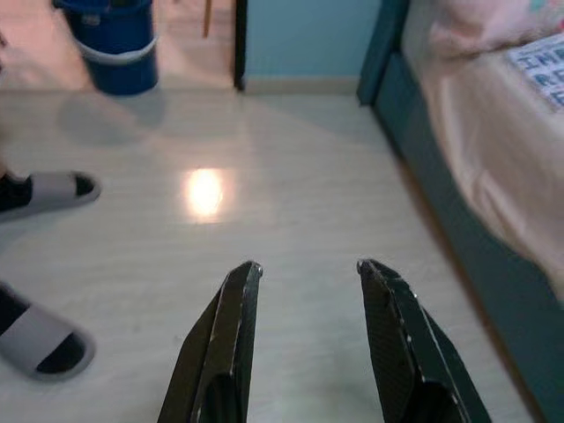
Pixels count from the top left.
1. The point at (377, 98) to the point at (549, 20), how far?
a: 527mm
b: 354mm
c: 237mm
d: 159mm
a
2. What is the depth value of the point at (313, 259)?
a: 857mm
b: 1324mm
a
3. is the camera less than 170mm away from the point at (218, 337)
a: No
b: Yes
b
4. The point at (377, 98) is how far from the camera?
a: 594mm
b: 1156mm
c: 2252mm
b
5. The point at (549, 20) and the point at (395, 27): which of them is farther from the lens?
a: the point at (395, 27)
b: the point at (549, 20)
a
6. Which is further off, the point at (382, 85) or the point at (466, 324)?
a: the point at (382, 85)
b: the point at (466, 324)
a
